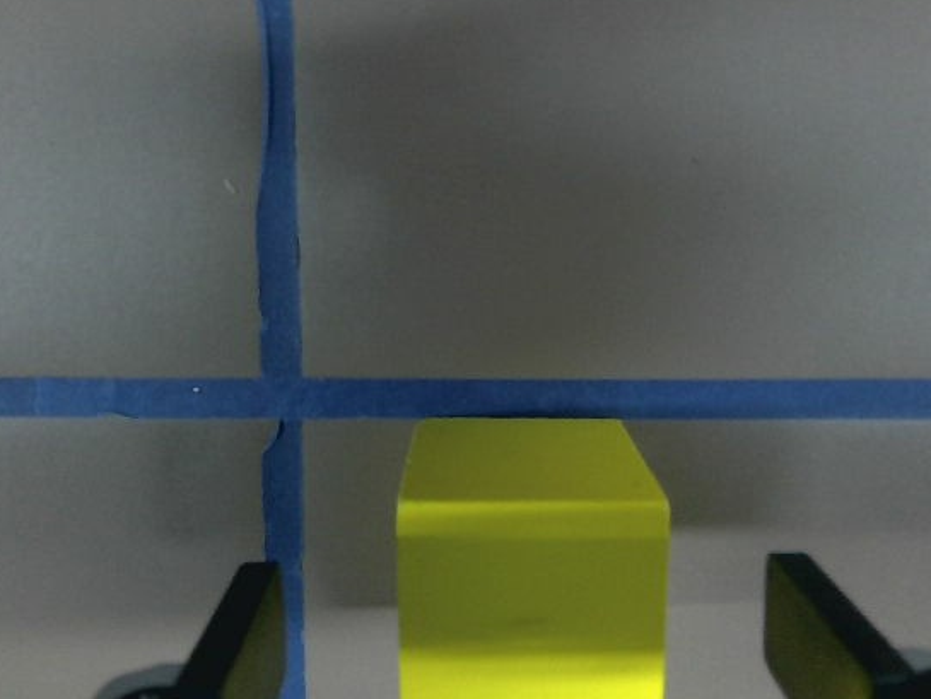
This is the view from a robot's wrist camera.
What depth does the camera see the block near (533, 520) at?
Around 141 mm.
